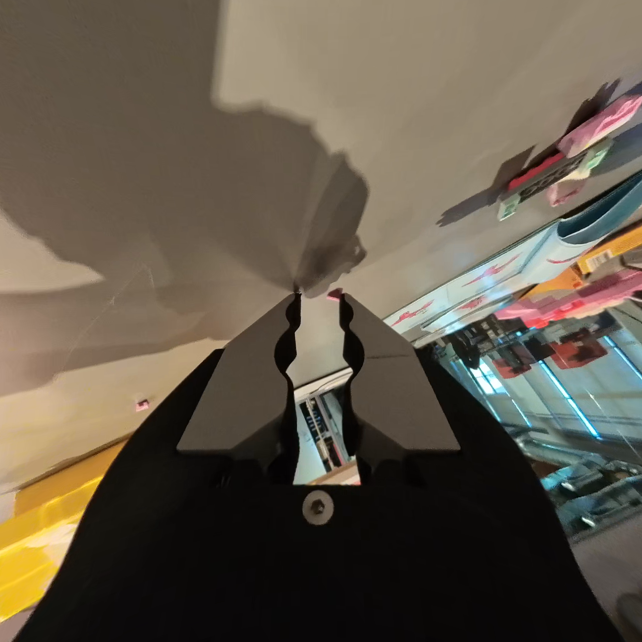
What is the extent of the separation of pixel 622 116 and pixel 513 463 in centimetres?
14.7

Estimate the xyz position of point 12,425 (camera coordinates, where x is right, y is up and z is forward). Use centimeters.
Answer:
(-17.3, -5.8, 15.1)

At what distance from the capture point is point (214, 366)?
0.09m

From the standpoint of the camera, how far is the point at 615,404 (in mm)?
3840

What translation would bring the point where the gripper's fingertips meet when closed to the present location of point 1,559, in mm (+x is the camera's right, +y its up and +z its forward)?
(-299, -237, 98)

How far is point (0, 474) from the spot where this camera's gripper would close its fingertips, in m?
0.30

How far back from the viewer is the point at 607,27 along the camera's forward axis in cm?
8.4

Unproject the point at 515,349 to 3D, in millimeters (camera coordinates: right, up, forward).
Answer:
(3113, -458, 4312)

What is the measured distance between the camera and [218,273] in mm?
111

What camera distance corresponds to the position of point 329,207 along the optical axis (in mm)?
104

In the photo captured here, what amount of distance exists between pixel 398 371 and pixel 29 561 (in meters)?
0.43

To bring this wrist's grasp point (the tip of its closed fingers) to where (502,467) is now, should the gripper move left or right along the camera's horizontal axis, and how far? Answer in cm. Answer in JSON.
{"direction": "right", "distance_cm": 4.1}

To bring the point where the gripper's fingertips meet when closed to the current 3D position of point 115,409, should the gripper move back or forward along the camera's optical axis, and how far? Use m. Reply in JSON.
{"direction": "forward", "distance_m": 0.043}

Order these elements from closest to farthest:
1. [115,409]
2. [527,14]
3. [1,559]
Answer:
1. [527,14]
2. [115,409]
3. [1,559]

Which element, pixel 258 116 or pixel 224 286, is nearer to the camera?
pixel 258 116

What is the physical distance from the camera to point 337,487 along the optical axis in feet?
0.17

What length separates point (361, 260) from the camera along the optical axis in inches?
6.00

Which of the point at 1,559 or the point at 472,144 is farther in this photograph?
the point at 1,559

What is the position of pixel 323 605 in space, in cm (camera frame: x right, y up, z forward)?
(0.0, -4.2, 3.9)

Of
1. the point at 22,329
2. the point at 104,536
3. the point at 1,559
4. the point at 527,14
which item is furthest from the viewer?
the point at 1,559

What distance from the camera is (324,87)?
66mm

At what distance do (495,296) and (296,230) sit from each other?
1.498ft

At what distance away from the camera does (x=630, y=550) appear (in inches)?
82.38

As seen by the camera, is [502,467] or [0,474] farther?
[0,474]

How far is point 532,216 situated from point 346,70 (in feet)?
0.67

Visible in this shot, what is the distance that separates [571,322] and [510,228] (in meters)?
3.88
